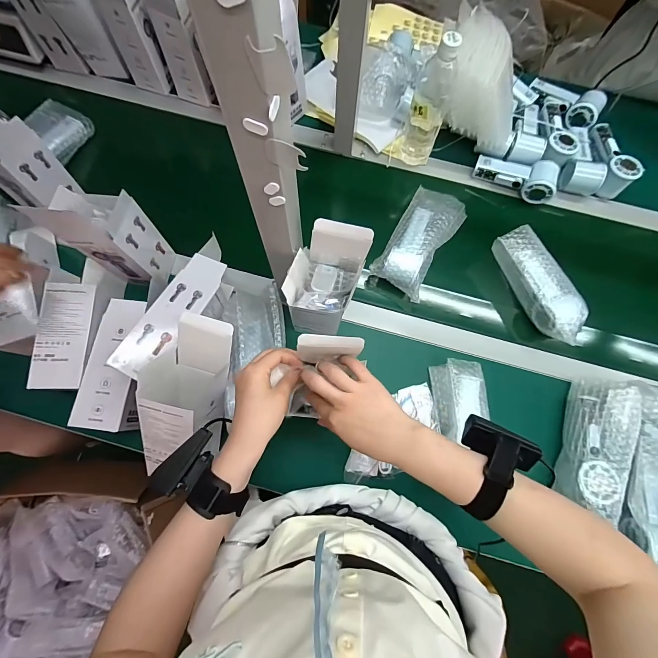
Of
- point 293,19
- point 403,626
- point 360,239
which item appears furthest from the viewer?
point 293,19

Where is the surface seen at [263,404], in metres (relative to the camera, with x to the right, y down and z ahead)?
(-0.067, 0.078, 0.346)

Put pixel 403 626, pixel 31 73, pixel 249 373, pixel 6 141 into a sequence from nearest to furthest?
pixel 403 626 < pixel 249 373 < pixel 6 141 < pixel 31 73

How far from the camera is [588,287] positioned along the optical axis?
2.776 ft

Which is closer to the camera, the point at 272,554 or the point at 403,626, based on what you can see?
the point at 403,626

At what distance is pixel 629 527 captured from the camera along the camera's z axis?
487mm

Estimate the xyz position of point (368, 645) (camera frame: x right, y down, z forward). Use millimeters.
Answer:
(24, 192, 204)

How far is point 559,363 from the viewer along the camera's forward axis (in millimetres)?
607

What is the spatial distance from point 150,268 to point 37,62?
576 millimetres

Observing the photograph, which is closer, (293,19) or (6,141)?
(6,141)

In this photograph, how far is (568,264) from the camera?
0.906 m

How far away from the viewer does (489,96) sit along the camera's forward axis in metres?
0.558

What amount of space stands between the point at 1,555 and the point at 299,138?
1.167 meters

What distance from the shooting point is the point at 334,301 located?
0.437 m

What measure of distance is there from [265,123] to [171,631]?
1.414ft

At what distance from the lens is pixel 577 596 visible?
0.285 m

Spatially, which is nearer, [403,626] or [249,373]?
[403,626]

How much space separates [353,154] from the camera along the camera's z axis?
0.695 m

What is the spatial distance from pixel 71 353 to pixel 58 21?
622 mm

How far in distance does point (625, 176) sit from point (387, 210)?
17.83 inches

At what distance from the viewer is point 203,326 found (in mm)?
423

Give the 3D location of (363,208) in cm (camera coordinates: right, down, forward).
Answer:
(8.6, -30.5, 85.3)

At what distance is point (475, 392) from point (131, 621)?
0.486m
